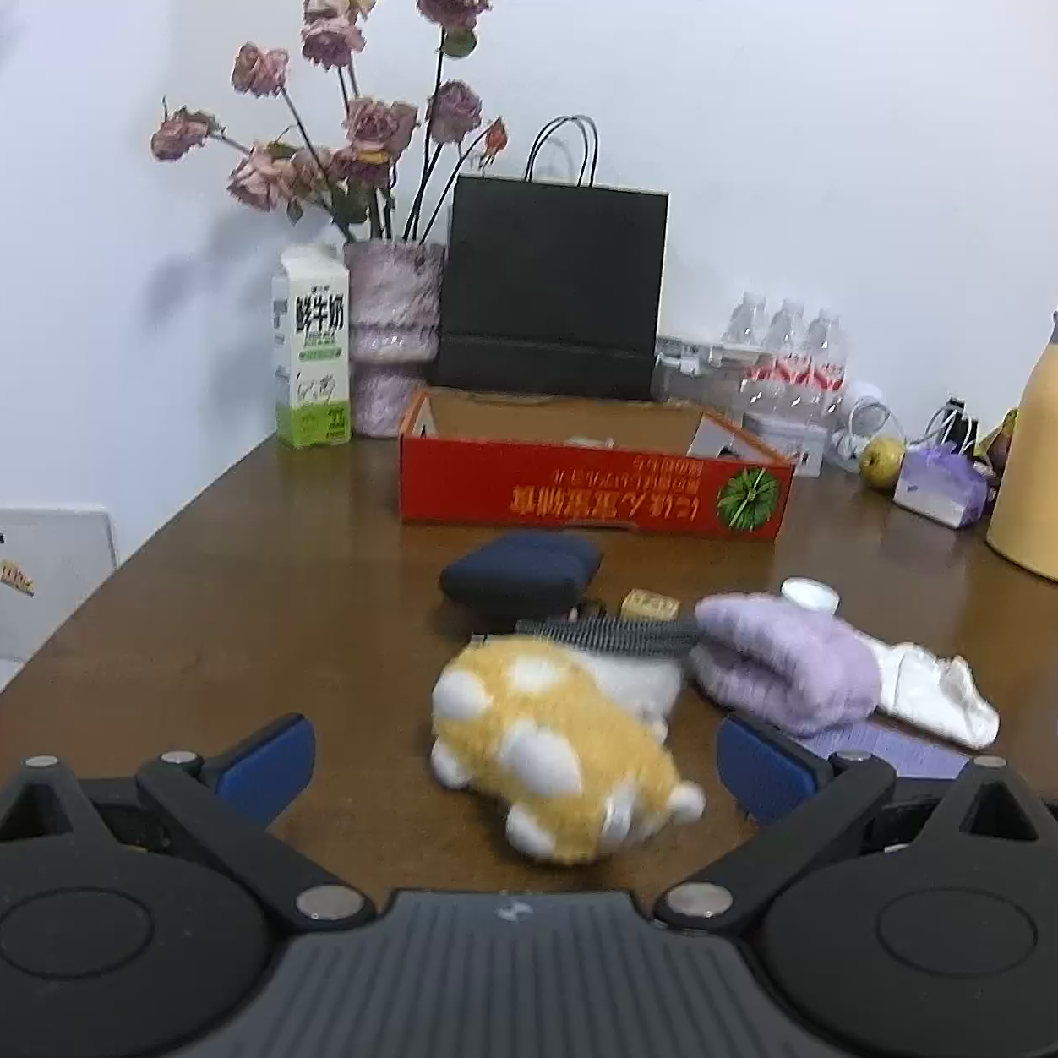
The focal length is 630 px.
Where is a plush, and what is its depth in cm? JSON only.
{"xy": [583, 776], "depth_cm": 17.9}
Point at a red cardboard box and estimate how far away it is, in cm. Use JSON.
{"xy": [488, 459], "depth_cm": 47.1}
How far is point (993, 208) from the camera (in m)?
0.703
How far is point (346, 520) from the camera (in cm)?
49.4
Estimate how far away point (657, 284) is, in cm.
67.2
